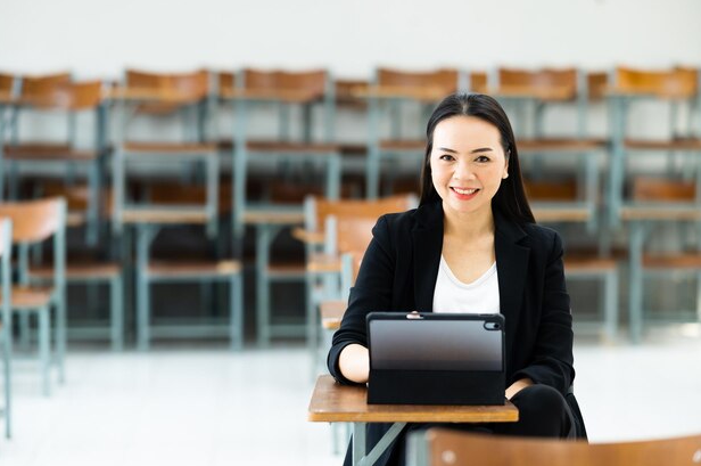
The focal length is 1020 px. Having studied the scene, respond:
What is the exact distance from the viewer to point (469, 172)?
1.96 meters

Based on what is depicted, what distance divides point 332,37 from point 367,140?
2.66ft

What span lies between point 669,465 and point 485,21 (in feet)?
21.9

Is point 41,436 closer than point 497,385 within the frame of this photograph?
No

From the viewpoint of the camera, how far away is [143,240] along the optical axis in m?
6.06

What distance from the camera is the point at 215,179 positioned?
5.99 m

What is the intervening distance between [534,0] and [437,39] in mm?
790

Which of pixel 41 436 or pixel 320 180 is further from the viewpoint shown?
pixel 320 180

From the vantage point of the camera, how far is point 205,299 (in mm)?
7099

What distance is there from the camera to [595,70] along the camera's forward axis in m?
7.55

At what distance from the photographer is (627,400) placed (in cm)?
472

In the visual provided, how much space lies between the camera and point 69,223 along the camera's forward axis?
6275mm

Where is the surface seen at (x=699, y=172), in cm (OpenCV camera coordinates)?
(242, -42, 706)

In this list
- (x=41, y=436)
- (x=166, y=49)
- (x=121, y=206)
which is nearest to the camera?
(x=41, y=436)

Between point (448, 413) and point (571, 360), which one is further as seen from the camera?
point (571, 360)

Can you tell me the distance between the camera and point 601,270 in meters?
6.22

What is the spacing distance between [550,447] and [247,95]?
5061 mm

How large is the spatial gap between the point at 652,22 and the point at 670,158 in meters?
1.07

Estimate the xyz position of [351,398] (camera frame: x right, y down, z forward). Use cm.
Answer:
(0, 28, 171)

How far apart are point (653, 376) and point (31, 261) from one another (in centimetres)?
386

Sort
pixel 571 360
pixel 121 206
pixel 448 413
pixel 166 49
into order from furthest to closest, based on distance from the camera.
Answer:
pixel 166 49
pixel 121 206
pixel 571 360
pixel 448 413

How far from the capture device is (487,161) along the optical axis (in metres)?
1.98

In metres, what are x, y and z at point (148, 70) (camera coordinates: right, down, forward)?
(-1.44, -1.16, 7.27)
